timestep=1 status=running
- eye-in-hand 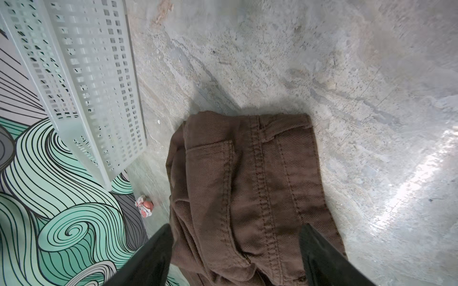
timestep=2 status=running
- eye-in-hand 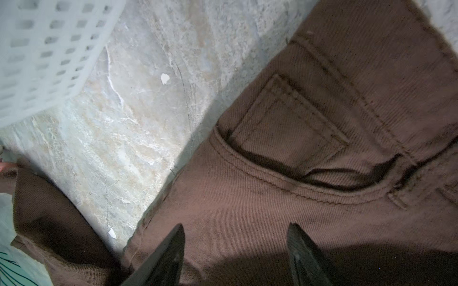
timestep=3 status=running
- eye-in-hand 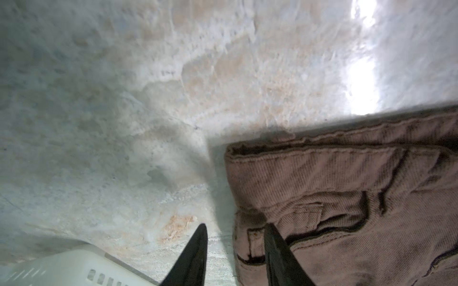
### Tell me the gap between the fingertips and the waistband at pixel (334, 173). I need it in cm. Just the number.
6.7

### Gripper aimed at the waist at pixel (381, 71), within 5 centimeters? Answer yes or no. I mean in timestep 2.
No

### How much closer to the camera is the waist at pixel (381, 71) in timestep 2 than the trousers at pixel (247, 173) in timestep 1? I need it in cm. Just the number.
8.1

